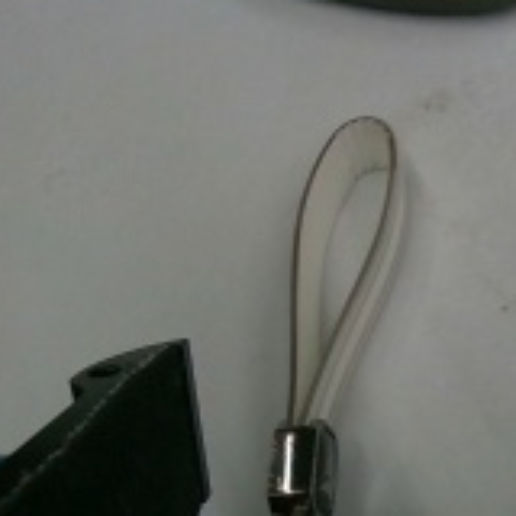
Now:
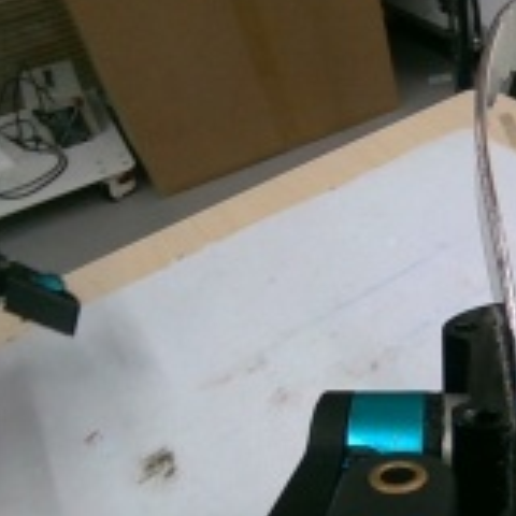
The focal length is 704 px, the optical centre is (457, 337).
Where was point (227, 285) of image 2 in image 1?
out of view
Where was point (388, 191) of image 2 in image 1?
out of view
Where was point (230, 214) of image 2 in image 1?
out of view
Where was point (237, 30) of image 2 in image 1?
out of view
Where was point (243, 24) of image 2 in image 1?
out of view
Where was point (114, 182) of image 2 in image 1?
out of view
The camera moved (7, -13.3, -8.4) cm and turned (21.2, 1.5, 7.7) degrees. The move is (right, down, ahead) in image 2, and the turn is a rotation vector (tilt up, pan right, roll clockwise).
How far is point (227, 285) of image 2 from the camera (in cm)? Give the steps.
Same point in image 1: out of view, so can't triangulate
Depth by eye ≈ 48.0 cm
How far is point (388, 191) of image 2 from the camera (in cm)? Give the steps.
Same point in image 1: out of view, so can't triangulate
Depth by eye ≈ 54.1 cm
